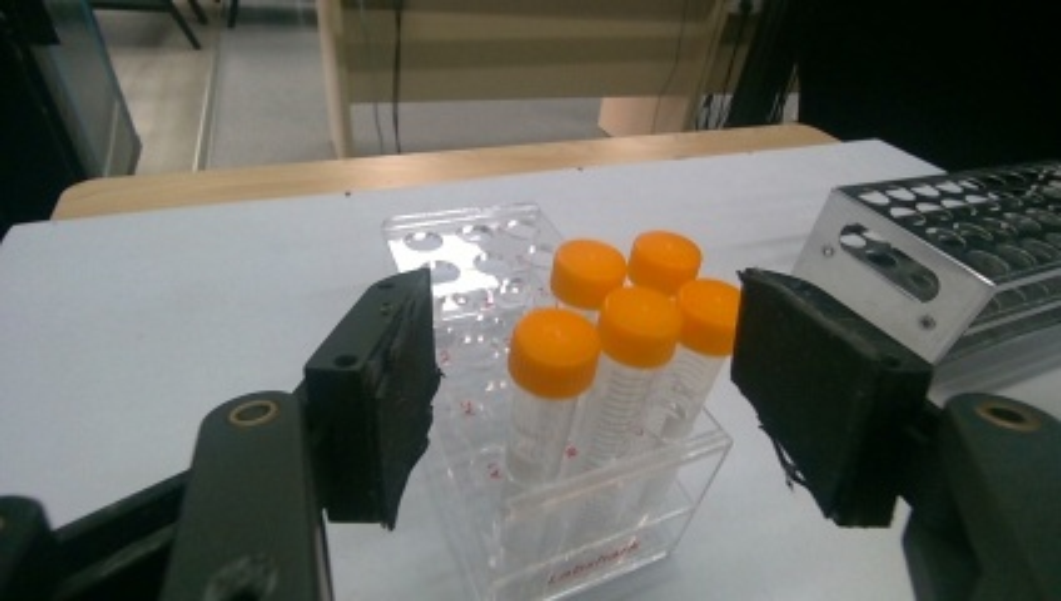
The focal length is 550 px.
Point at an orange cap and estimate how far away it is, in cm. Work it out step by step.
Pixel: (554, 351)
Edges: (510, 345), (596, 362)
Apparent span = √((596 - 510)² + (362 - 345)²) = 88 px
Physical span ≈ 2.0 cm
Depth = focal length · physical span / apparent span = 550 · 2.0 / 88 = 12.5 cm
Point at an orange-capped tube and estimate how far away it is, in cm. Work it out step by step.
Pixel: (664, 254)
Edges: (631, 250), (697, 272)
Apparent span = √((697 - 631)² + (272 - 250)²) = 70 px
Physical span ≈ 2.0 cm
Depth = focal length · physical span / apparent span = 550 · 2.0 / 70 = 15.7 cm
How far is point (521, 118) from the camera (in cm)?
242.1
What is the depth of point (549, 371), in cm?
12.5
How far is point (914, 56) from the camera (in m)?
1.152
